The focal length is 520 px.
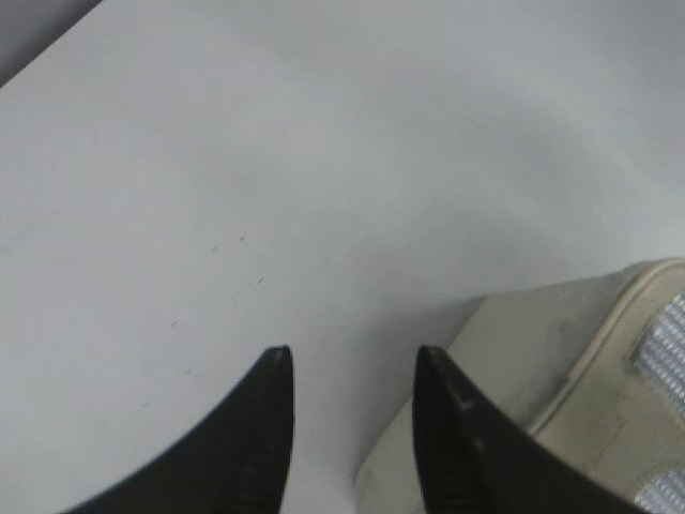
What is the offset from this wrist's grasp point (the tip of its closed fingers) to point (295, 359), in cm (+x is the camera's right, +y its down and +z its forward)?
(-3.3, 4.3, 22.6)

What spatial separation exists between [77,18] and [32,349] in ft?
0.81

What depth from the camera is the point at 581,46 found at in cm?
40.8

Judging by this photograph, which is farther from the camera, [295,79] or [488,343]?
[295,79]

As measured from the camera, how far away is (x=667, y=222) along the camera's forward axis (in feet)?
1.25

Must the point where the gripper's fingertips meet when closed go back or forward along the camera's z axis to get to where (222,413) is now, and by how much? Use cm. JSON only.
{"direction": "back", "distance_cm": 3.3}

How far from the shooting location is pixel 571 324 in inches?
8.87

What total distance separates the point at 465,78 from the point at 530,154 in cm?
7.5

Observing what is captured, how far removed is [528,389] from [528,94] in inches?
10.07

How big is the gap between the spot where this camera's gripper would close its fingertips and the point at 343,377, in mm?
232

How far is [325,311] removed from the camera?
353mm

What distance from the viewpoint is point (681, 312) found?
0.703ft

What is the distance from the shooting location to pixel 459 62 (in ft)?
1.31

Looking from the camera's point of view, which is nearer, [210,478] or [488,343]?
[210,478]

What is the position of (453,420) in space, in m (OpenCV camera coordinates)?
(0.018, 0.029, 0.086)

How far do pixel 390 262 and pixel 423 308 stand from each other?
0.04 metres

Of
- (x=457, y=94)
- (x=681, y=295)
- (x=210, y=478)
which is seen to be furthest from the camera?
(x=457, y=94)

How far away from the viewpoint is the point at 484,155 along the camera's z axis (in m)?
0.38

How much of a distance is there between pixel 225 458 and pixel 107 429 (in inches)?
11.83

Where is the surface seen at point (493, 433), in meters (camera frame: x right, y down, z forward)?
(0.023, 0.030, 0.082)

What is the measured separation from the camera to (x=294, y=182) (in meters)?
0.37

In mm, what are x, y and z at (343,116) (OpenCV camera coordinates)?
(0, -90, 384)

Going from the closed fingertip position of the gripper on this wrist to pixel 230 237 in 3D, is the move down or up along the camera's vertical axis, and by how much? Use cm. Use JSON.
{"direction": "up", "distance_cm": 3.7}

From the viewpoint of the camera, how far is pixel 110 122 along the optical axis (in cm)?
37.2

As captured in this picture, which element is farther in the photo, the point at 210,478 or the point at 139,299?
the point at 139,299

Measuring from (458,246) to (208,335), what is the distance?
7.09 inches

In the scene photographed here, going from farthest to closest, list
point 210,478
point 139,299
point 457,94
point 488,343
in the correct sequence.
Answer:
point 457,94 → point 139,299 → point 488,343 → point 210,478
